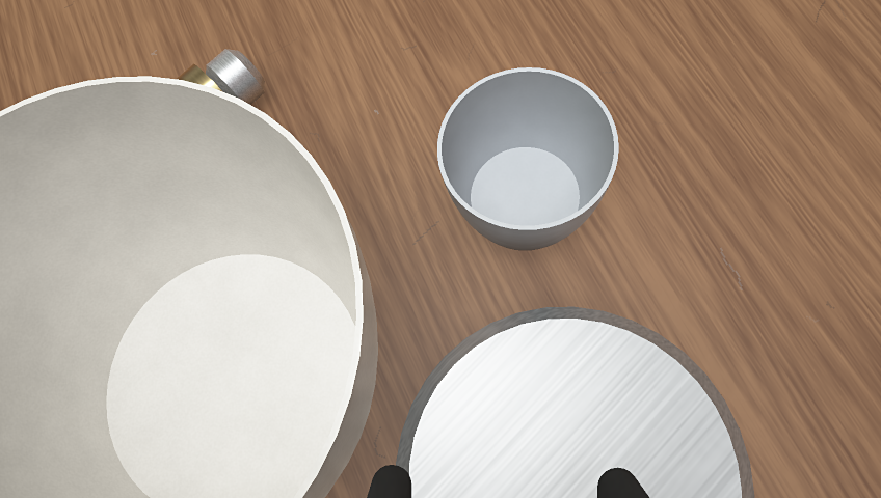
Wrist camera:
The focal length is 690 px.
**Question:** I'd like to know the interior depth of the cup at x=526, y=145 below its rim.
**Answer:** About 3.5 centimeters.

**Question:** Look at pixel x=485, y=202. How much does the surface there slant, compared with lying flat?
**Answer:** About 0 degrees.

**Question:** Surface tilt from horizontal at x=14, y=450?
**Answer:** About 77 degrees.

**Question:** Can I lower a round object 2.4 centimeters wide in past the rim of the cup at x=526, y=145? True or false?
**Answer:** True.

